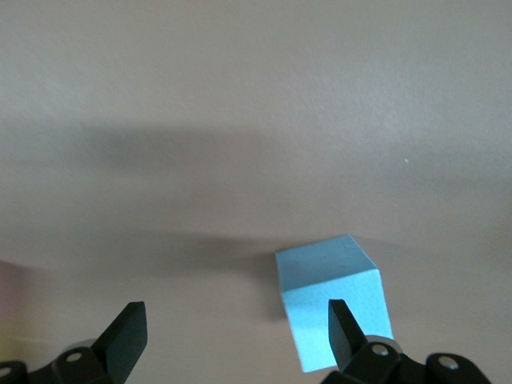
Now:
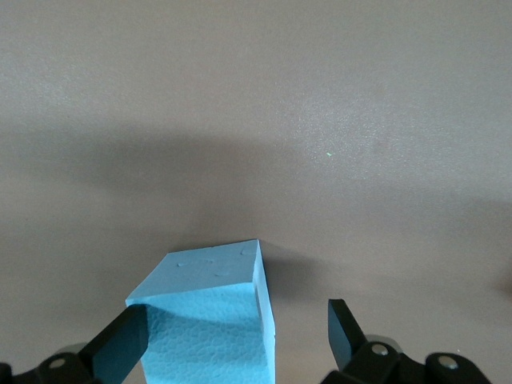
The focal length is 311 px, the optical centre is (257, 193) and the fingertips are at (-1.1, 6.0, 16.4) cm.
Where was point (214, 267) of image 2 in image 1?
[331, 260]
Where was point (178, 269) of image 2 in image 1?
[299, 264]
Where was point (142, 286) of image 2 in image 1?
[283, 281]
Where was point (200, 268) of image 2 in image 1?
[319, 262]
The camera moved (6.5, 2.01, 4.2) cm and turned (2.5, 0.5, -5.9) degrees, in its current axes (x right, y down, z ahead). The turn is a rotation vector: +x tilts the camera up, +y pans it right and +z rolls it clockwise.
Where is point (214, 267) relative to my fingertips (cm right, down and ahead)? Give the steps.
In image 1: (331, 260)
Lens distortion: small
Corrected for the turn = (331, 260) rotated by (-2.5, -0.5, 5.9) degrees = (321, 281)
Parallax in x = 321 - 214 = 107 px
Pixels from centre = 321 - 257 = 64 px
Depth = (focal length * move right - pixels from centre * move ahead) / parallax = (311 * 6.5 - 64 * 4.2) / 107 = (2021.5 - 268.8) / 107 = 1752.7 / 107 = 16.4 cm
Right of the camera = (x - centre x) * depth / focal length = (214 - 257) * 16.4 / 311 = -2.3 cm
Down from the camera = (y - centre y) * depth / focal length = (267 - 193) * 16.4 / 311 = 3.9 cm
Offset = (right, down, depth) - fingertips = (-2.3, 3.9, 16.4) - (-1.1, 6.0, 16.4) = (-1.2, -2.1, 0.0) cm
Between the fingers? no
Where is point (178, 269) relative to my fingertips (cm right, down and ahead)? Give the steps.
In image 1: (299, 264)
Lens distortion: small
Corrected for the turn = (299, 264) rotated by (-2.5, -0.5, 5.9) degrees = (288, 282)
Parallax in x = 288 - 178 = 110 px
Pixels from centre = 288 - 257 = 31 px
Depth = (focal length * move right - pixels from centre * move ahead) / parallax = (311 * 6.5 - 31 * 4.2) / 110 = (2021.5 - 130.2) / 110 = 1891.3 / 110 = 17.2 cm
Right of the camera = (x - centre x) * depth / focal length = (178 - 257) * 17.2 / 311 = -4.4 cm
Down from the camera = (y - centre y) * depth / focal length = (269 - 193) * 17.2 / 311 = 4.2 cm
Offset = (right, down, depth) - fingertips = (-4.4, 4.2, 17.2) - (-1.1, 6.0, 16.4) = (-3.3, -1.8, 0.8) cm
Between the fingers? maybe
